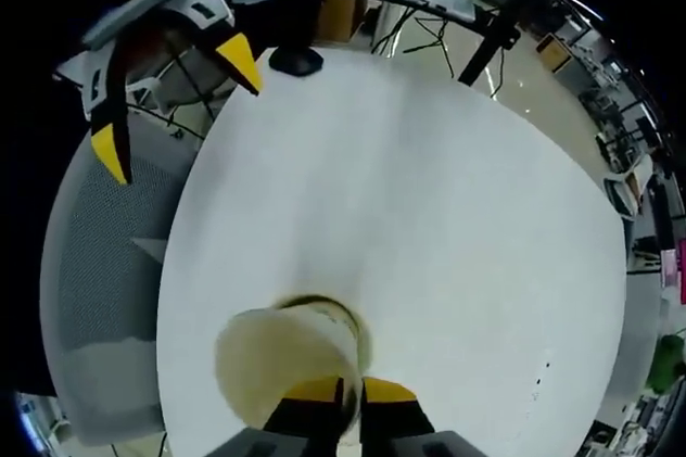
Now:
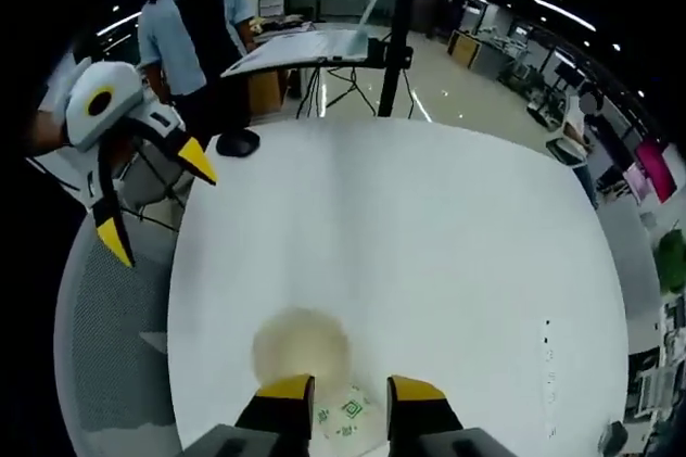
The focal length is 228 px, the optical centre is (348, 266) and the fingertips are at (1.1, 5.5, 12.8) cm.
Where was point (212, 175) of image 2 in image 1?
[256, 83]
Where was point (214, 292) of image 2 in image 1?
[225, 219]
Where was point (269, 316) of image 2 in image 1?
[277, 263]
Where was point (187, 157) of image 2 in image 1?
[228, 57]
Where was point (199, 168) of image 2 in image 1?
[241, 72]
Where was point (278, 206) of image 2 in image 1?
[323, 141]
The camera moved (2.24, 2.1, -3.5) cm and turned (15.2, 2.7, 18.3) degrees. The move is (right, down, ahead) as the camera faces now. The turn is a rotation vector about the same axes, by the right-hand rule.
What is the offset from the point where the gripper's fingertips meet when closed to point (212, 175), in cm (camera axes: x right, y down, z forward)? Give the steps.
In image 1: (256, 83)
Lens distortion: too large to triangulate
Depth by eye ≈ 17.5 cm
Right of the camera ≈ -12.9 cm
Down from the camera ≈ -8.7 cm
Offset = (right, down, depth) − fingertips = (-12.9, -8.7, 17.5) − (1.1, 5.5, 12.8) = (-14.0, -14.2, 4.7) cm
Between the fingers? no
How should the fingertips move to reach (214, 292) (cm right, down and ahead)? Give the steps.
In image 1: (225, 219)
Lens distortion: too large to triangulate
Depth by eye ≈ 26.8 cm
Right of the camera ≈ -18.1 cm
Down from the camera ≈ 3.5 cm
Offset = (right, down, depth) − fingertips = (-18.1, 3.5, 26.8) − (1.1, 5.5, 12.8) = (-19.2, -2.0, 14.0) cm
Between the fingers? no
